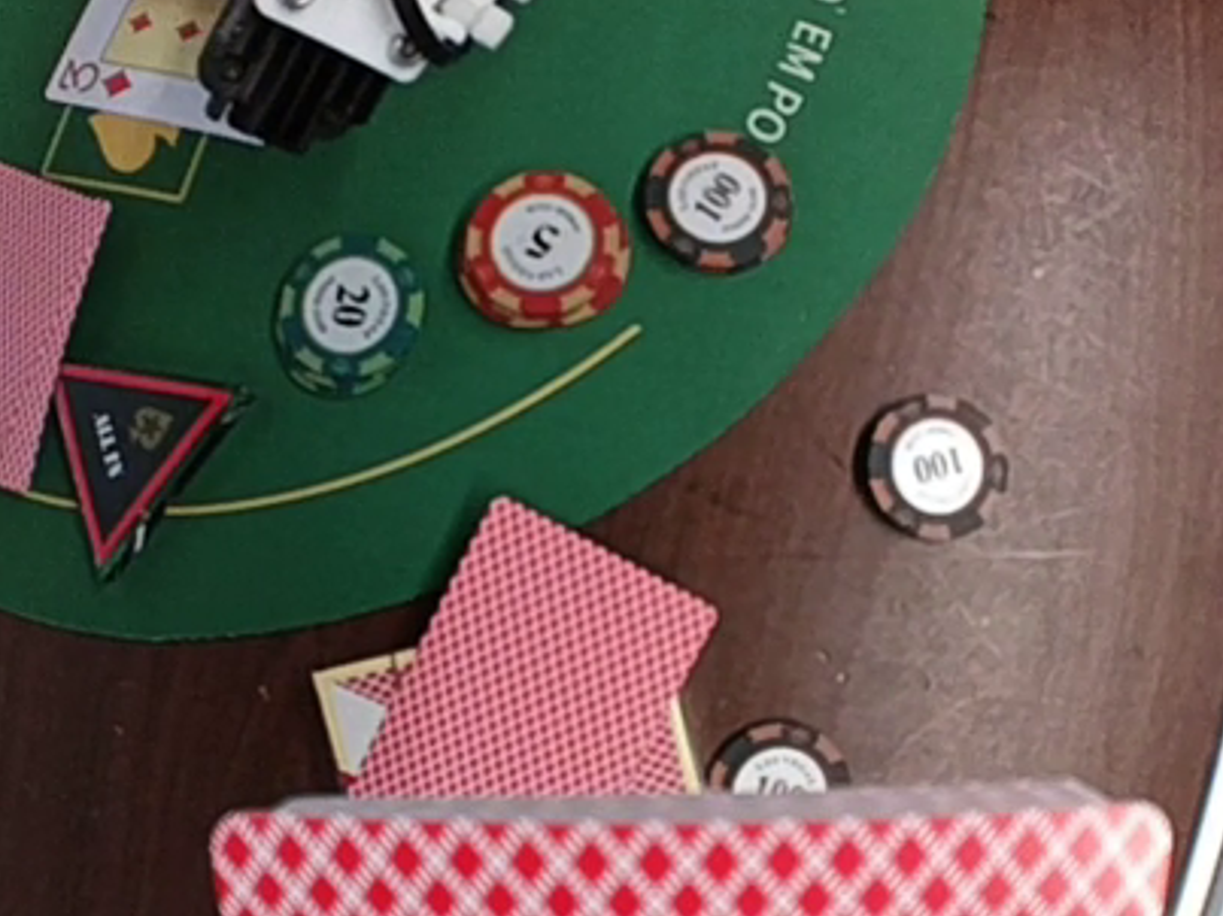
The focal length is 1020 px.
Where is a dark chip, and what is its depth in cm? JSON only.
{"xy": [930, 468], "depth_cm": 27.0}
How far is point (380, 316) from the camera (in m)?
0.256
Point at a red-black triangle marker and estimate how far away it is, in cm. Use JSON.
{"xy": [132, 438], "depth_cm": 25.3}
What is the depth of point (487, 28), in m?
0.170
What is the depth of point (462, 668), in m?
0.252
